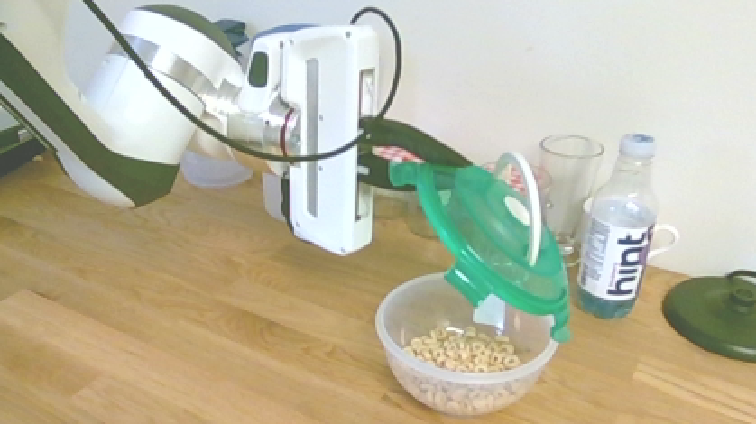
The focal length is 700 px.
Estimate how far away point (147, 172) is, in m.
0.578
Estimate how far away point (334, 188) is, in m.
0.612
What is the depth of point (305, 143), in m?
0.620
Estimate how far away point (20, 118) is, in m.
0.505
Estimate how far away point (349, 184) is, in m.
0.603
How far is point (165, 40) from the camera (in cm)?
57.7
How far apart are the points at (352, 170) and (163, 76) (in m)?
0.175
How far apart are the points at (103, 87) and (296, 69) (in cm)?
16.0
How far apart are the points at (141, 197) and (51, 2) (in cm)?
19.1
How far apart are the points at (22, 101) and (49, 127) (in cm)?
2.9
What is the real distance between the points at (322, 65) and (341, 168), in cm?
8.7
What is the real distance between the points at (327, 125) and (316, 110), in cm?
1.6
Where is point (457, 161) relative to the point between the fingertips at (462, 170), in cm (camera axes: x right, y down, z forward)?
-0.6, -0.6, -1.1
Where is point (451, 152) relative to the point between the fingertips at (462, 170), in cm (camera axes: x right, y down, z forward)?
-0.8, -1.4, 0.1
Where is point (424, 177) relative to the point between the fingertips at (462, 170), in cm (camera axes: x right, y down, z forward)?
-2.9, 0.5, 1.1
